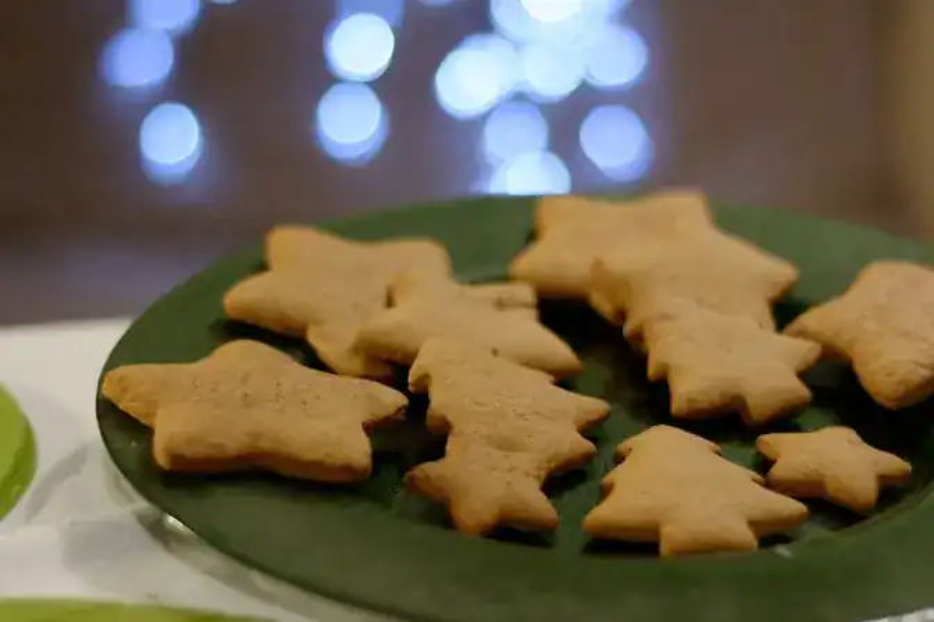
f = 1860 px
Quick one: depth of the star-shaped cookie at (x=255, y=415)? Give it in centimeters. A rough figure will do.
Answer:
Around 49 cm
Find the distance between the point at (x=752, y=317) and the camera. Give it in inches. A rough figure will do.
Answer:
Around 21 in
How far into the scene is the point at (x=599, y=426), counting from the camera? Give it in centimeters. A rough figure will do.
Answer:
Around 51 cm
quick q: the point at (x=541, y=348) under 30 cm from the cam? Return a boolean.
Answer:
False
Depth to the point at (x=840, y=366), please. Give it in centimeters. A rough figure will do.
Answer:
Around 54 cm
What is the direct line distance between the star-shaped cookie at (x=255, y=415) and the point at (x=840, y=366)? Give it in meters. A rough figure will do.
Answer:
Around 0.17 m
